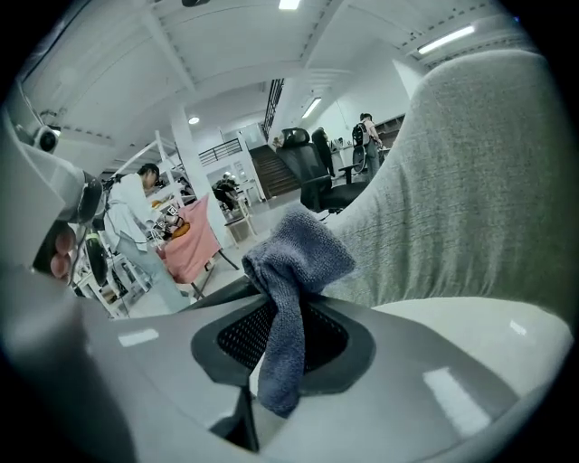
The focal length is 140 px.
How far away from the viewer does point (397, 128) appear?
1670mm

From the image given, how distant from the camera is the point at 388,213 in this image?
0.117 metres

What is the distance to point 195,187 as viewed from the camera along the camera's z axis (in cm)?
178.5

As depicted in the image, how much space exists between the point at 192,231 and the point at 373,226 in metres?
1.259

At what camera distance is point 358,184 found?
1.077m

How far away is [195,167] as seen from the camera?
69.28 inches

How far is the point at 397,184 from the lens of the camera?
109 mm

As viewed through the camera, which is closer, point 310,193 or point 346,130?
point 310,193

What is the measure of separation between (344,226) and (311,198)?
974 millimetres

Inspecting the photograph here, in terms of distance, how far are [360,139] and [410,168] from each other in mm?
2522

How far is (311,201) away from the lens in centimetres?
108.6

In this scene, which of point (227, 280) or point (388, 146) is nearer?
point (227, 280)

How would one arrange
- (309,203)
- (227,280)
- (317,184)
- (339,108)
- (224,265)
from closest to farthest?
1. (317,184)
2. (309,203)
3. (227,280)
4. (224,265)
5. (339,108)

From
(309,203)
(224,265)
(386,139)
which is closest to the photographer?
(309,203)

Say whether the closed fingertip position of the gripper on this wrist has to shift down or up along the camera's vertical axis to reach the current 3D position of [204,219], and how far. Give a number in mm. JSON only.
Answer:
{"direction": "up", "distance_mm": 139}

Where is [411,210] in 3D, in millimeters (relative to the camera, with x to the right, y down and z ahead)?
(125, -19, 111)

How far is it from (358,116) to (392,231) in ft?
11.956

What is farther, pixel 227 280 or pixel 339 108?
pixel 339 108

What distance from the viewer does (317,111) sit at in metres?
3.470

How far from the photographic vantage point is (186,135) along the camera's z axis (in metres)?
1.582

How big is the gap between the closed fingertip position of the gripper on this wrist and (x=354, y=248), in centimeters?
8.6

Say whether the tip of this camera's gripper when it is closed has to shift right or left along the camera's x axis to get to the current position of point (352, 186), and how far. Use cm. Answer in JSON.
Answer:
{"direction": "right", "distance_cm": 56.4}

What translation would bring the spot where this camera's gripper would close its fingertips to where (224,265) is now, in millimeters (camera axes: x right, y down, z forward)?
(-822, 431, 1564)

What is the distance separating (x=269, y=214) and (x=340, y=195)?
1.583 metres

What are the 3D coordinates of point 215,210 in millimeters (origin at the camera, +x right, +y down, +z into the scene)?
(-1210, -309, 2126)

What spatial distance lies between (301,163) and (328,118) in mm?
3467

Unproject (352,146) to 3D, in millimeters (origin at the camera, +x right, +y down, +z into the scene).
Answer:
(1491, -1894, 2716)
